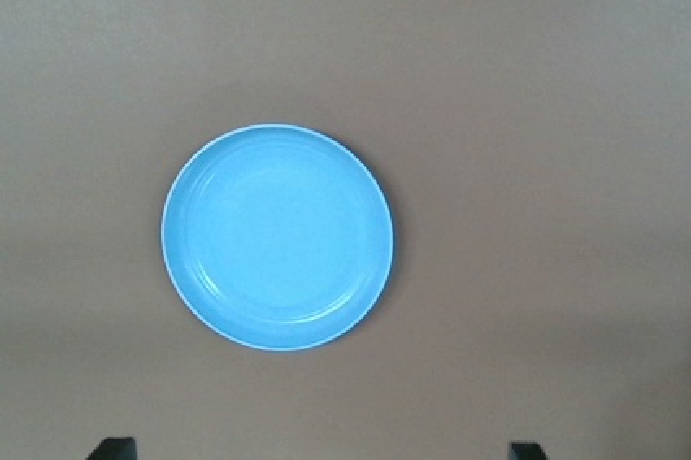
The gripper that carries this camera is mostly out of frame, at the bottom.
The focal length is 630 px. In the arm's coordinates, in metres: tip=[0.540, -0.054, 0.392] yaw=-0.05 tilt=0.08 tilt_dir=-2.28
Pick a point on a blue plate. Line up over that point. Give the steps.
Blue plate: at (277, 234)
Spot straight below the gripper: (375, 217)
Offset right in the picture ≈ -0.087 m
Offset up in the picture ≈ -0.016 m
Picture right, in the arm's axes = (cos(yaw), sin(yaw)) = (cos(-0.05), sin(-0.05)) = (0.999, -0.050)
Picture up, in the arm's axes = (-sin(yaw), cos(yaw)) = (0.050, 0.999)
Move = offset right × picture right + offset up × picture up = -0.087 × (0.999, -0.050) + (-0.016) × (0.050, 0.999) = (-0.088, -0.012) m
Goal = tip + move = (0.540, -0.054) + (-0.088, -0.012) = (0.452, -0.066) m
Length of the move = √((-0.088)² + (-0.012)²) = 0.089 m
Lined up before the move (within 0.02 m)? 0.089 ≥ 0.02, so no
